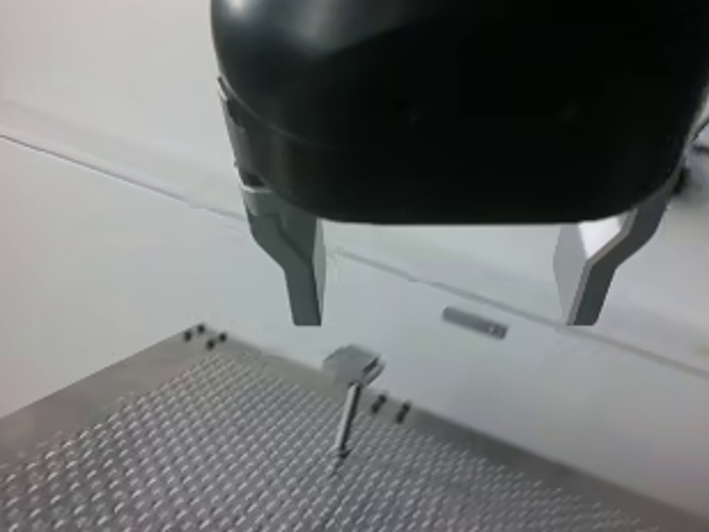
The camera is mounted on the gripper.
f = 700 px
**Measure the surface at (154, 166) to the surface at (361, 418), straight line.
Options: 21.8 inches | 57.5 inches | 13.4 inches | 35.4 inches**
35.4 inches

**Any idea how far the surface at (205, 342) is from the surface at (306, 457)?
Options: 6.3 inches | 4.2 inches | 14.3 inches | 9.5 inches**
9.5 inches

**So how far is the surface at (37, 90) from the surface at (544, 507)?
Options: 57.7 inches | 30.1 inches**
57.7 inches

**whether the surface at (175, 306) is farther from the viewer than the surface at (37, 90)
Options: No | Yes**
No

